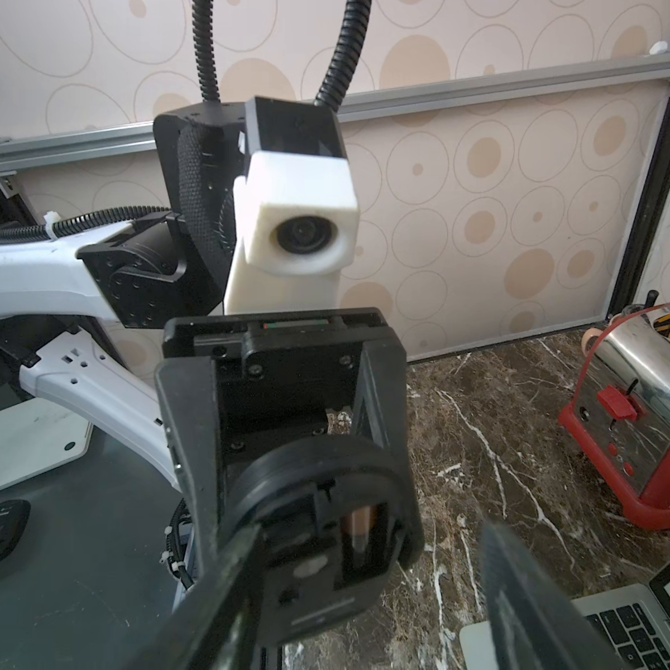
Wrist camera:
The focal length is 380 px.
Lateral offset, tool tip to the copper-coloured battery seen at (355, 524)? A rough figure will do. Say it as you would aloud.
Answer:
six millimetres to the left
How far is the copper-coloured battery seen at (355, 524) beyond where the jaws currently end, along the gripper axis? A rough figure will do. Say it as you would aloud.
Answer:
fifteen millimetres
